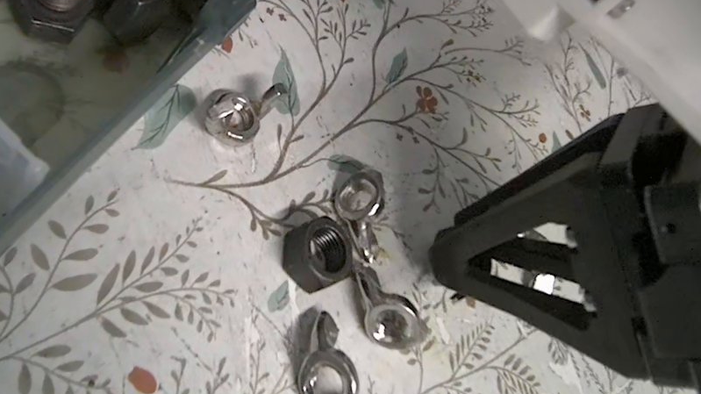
The picture puts the black hex nut at <315, 244> at a depth of 0.229 m.
Edge to edge, the black hex nut at <315, 244> spans 0.027 m.
